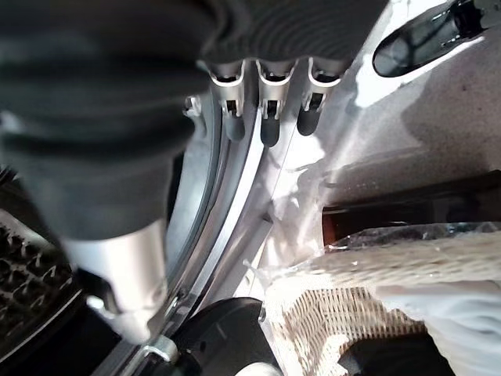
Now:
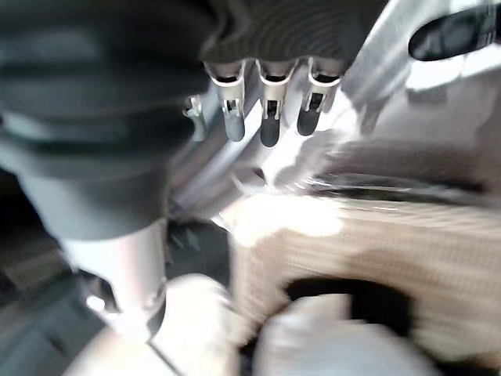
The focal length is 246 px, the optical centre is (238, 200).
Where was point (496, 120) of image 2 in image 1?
[486, 101]
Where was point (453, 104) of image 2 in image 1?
[436, 101]
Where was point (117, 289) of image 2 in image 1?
on the gripper
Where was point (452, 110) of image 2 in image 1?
[436, 107]
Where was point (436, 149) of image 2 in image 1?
[438, 146]
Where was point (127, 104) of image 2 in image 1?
on the gripper
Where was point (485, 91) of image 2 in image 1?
[462, 79]
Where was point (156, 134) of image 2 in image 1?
on the gripper
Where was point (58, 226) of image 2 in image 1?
on the gripper
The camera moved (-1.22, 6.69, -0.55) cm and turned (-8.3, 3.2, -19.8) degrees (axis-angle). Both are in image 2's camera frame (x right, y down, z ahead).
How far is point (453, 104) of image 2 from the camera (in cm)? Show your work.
In image 1: (436, 101)
Lens distortion: small
Without the rotation = (436, 101) rotated by (8.3, -3.2, 19.8) degrees = (451, 137)
Parallax in y = 137 − 104 = 33 px
Pixels from centre = 137 − 200 = -63 px
Depth = (focal length × move down − pixels from centre × move ahead) ÷ parallax = (246 × 6.69 − (-63) × (-0.55)) ÷ 33 = (1645.74 − 34.65) ÷ 33 = 1611.09 ÷ 33 = 48.8 cm
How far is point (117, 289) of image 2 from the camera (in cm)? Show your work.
In image 1: it moves with the camera, so can't triangulate
Depth ≈ 9.2 cm
